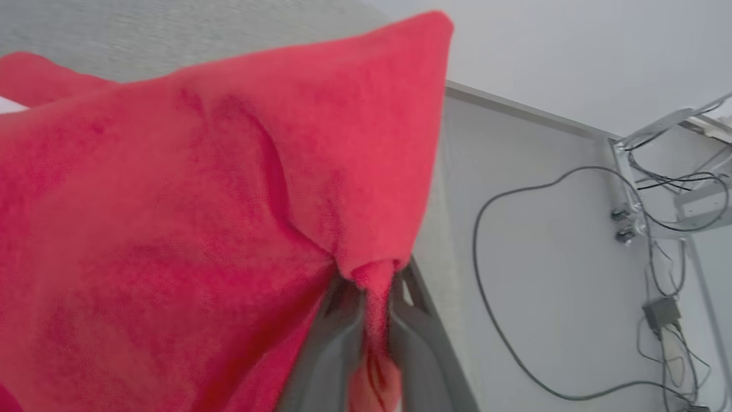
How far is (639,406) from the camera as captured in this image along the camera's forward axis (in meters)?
0.73

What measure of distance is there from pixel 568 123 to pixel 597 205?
208 millimetres

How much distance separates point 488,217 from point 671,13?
1.538ft

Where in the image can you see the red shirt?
[149, 224]

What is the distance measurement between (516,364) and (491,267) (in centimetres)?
17.1

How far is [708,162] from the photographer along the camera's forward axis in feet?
3.45

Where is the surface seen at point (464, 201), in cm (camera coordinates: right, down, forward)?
(19.3, -0.9, 73.5)

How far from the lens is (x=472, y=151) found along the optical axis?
78.6 centimetres

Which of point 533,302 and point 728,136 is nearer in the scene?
point 533,302

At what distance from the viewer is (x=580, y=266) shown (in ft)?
2.59

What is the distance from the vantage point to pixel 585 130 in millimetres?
931

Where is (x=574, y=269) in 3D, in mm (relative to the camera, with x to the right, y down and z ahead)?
(436, 133, 781)

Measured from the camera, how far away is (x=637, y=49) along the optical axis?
0.68 meters

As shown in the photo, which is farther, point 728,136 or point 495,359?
point 728,136

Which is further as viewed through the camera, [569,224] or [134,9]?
[569,224]

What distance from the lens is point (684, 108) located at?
0.84m

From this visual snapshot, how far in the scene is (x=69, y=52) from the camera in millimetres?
211

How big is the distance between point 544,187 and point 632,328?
1.143ft
